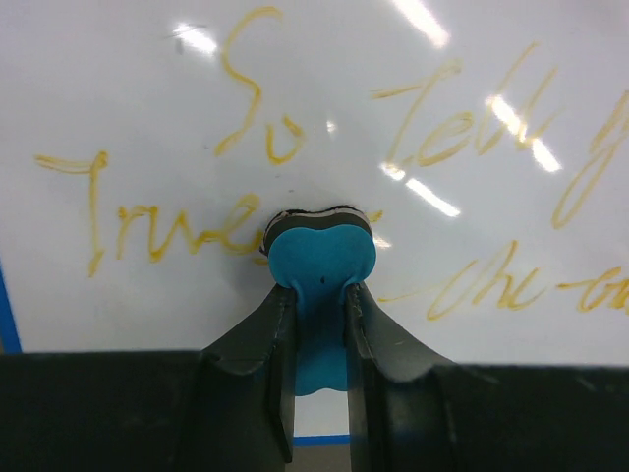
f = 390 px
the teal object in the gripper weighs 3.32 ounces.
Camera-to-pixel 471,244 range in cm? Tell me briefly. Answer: Estimated at 15.0 centimetres.
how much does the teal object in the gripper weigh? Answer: it weighs 3.32 ounces.
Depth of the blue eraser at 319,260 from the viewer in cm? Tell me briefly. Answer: Around 12.2 centimetres.
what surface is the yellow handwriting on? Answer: it's on a glossy whiteboard with a blue edge.
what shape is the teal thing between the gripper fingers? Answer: it's rounded at the top with curvy sides that pinch in at the middle.
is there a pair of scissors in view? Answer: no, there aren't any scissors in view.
